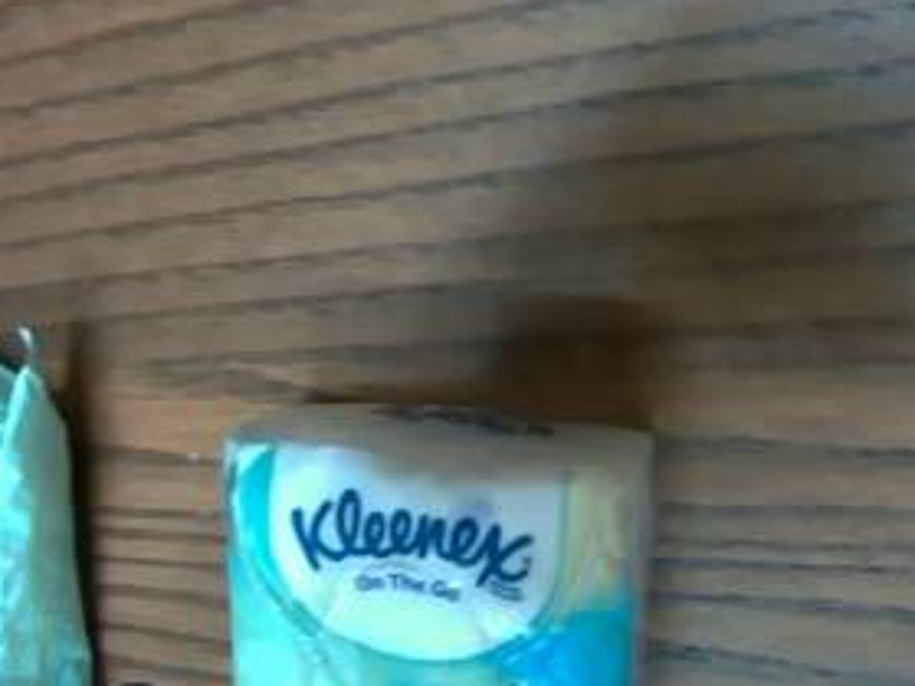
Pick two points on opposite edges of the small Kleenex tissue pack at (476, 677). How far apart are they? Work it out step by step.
True size ≈ 4.9 cm
Opposite edges: (234, 677), (634, 677)
Apparent size = 634 − 234 = 400 px
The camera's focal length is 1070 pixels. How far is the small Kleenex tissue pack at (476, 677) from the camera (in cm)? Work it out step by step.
Distance from the camera = focal length × true size / apparent size = 1070 × 4.9 / 400 = 13.1 cm
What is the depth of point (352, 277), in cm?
15.3
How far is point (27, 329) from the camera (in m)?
0.168
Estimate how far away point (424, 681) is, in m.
0.125
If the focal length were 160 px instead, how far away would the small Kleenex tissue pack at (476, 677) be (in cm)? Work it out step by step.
Distance from the camera = focal length × true size / apparent size = 160 × 4.9 / 400 = 2.0 cm
